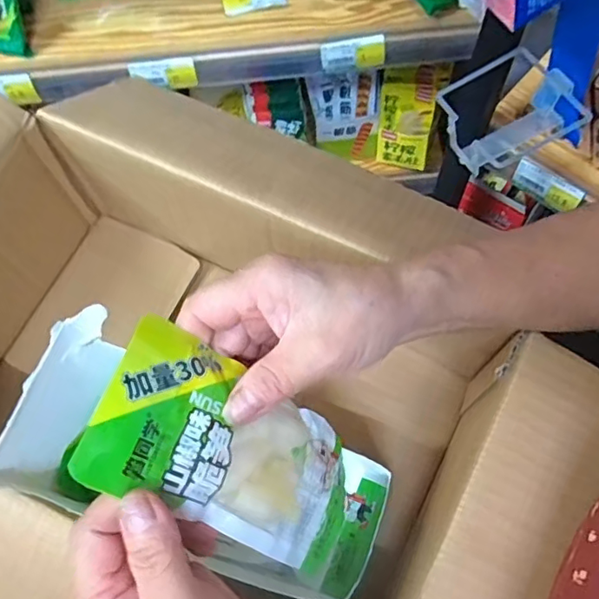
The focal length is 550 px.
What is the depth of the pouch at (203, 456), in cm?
28.3
